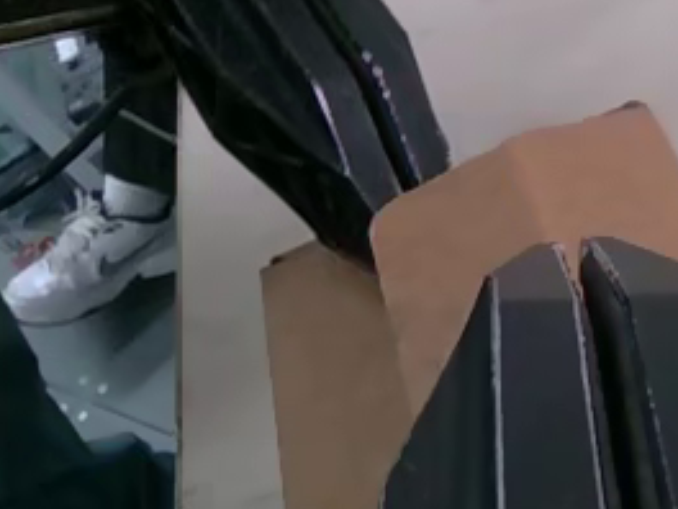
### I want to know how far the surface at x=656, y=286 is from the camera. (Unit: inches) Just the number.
3.0

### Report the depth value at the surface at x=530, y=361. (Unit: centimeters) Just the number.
6.9

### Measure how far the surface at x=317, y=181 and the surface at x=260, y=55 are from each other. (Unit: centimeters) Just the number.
2.3

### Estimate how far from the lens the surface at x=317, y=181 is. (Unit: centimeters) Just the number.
14.8

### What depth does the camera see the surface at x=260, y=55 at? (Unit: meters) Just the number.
0.155

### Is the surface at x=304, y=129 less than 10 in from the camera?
yes

